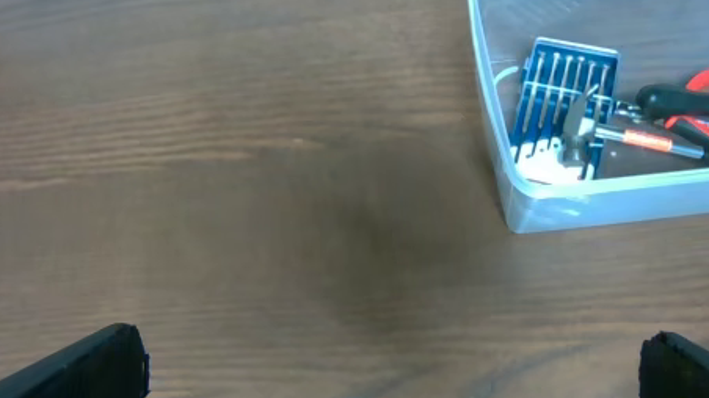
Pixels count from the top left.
### how far forward must the claw go to be level with the screwdriver at pixel (x=667, y=101)
I need it in cm. Just the number.
28.7

### For the next grasp on the screwdriver at pixel (x=667, y=101), shift left or shift right?
right

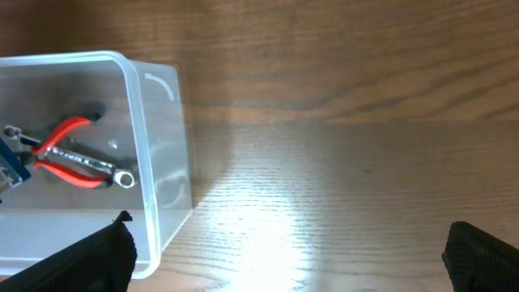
### how far forward must the claw go to be level with the container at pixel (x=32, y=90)
I need it in cm. Just the number.
27.1

### For the next grasp on the container, shift left or shift right?
left

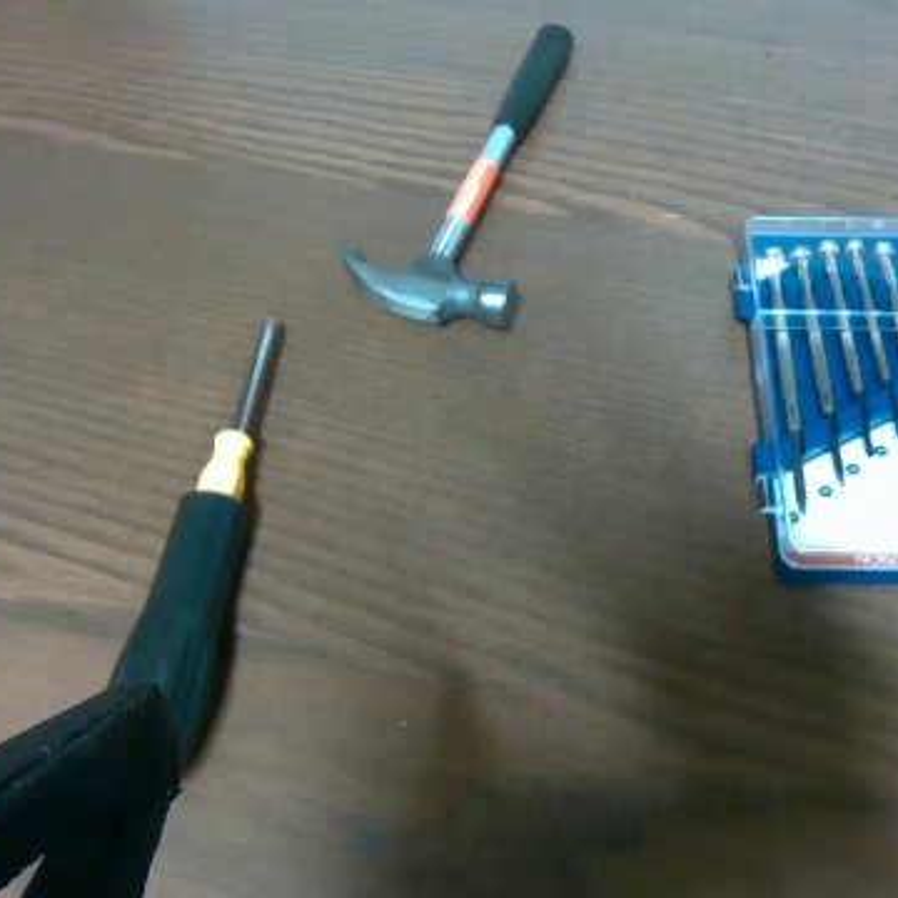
### how far forward must the claw go to be level with the hammer
I need it in cm. Just the number.
19.2

### For the next grasp on the hammer, shift left or shift right?
left

